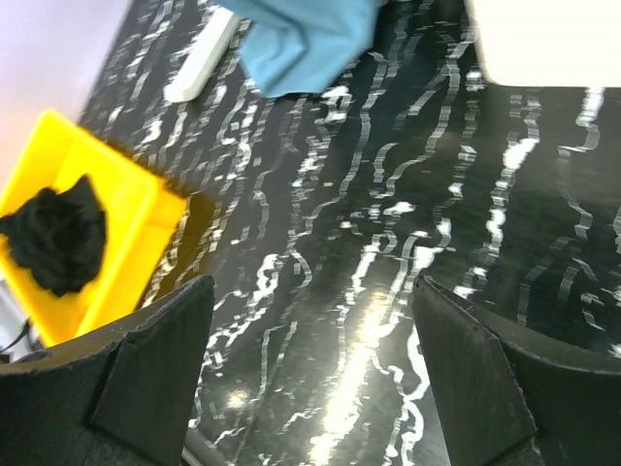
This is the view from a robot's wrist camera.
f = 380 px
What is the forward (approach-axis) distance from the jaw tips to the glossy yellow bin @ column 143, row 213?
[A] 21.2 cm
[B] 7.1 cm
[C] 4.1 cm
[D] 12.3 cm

[A] 21.2 cm

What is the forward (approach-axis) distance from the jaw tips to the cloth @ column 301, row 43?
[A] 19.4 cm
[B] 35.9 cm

[B] 35.9 cm

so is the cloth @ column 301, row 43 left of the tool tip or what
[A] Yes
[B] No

[A] Yes

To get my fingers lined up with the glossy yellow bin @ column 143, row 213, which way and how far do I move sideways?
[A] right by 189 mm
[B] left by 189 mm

[B] left by 189 mm

